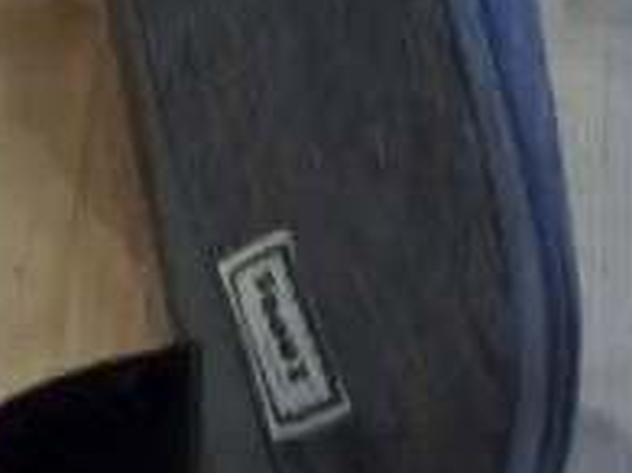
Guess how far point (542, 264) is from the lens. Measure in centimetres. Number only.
19.2

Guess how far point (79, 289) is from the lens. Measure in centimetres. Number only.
26.5

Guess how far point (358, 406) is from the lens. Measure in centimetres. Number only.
21.5

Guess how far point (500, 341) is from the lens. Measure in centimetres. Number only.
19.3

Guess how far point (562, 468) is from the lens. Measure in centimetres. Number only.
20.1

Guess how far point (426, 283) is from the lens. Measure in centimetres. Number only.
20.2

